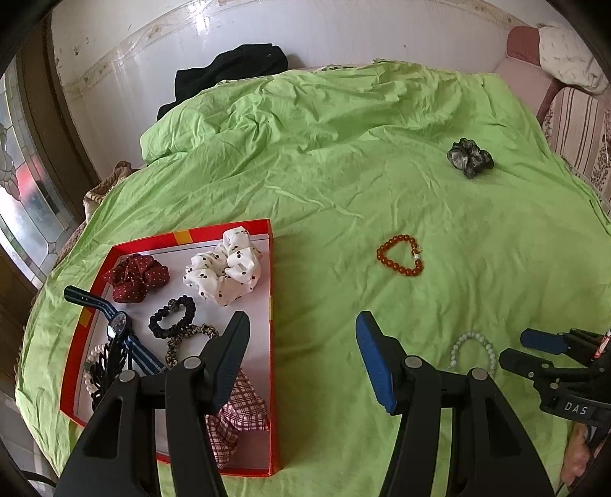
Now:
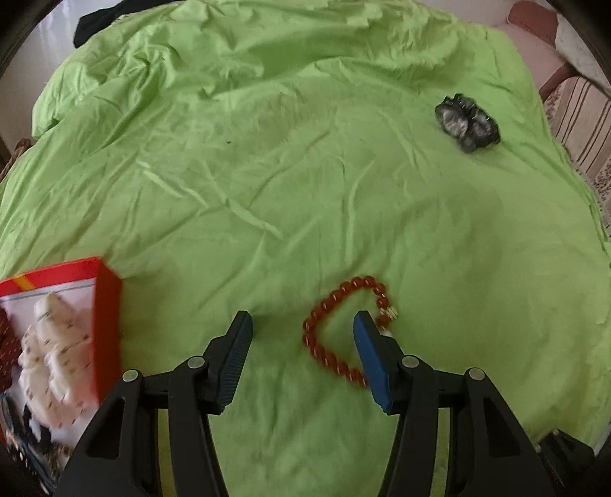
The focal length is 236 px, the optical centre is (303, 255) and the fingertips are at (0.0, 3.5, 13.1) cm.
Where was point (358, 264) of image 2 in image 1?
[401, 230]
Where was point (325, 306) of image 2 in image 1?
[386, 245]
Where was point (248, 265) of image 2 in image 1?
[348, 230]
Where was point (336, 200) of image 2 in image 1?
[388, 204]
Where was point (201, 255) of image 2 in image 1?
[324, 226]
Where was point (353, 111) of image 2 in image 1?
[395, 161]
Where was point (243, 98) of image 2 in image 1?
[329, 154]
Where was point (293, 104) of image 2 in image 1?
[360, 159]
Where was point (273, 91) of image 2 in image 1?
[347, 150]
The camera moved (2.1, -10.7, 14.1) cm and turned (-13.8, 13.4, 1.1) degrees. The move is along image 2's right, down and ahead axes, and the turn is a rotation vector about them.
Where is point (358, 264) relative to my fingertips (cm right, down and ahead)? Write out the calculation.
Same point in image 1: (401, 230)
Lens distortion: small
With the camera's turn undone = (401, 230) rotated by (13.8, -13.4, -1.1) degrees = (343, 172)
Shift in y = 172 − 264 = -92 px
Pixels from centre = 172 − 255 = -83 px
Depth = (focal length × move down − pixels from centre × move ahead) / shift = (236 × (-10.7) − (-83) × 14.1) / (-92) = (-2525.2 − (-1170.3)) / (-92) = -1354.9 / (-92) = 14.7 cm
Right of the camera = (x − centre x) × depth / focal length = (358 − 303) × 14.7 / 236 = 3.4 cm
Down from the camera = (y − centre y) × depth / focal length = (264 − 255) × 14.7 / 236 = 0.6 cm
Offset = (right, down, depth) − fingertips = (3.4, 0.6, 14.7) − (0.0, 3.5, 13.1) = (3.4, -2.9, 1.6) cm
Between the fingers? no
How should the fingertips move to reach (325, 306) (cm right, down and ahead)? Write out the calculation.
Same point in image 1: (386, 245)
Lens distortion: small
With the camera's turn undone = (386, 245) rotated by (13.8, -13.4, -1.1) degrees = (329, 187)
Shift in y = 187 − 306 = -119 px
Pixels from centre = 187 − 255 = -68 px
Depth = (focal length × move down − pixels from centre × move ahead) / shift = (236 × (-10.7) − (-68) × 14.1) / (-119) = (-2525.2 − (-958.8)) / (-119) = -1566.4 / (-119) = 13.2 cm
Right of the camera = (x − centre x) × depth / focal length = (325 − 303) × 13.2 / 236 = 1.2 cm
Down from the camera = (y − centre y) × depth / focal length = (306 − 255) × 13.2 / 236 = 2.9 cm
Offset = (right, down, depth) − fingertips = (1.2, 2.9, 13.2) − (0.0, 3.5, 13.1) = (1.2, -0.6, 0.1) cm
Between the fingers? yes
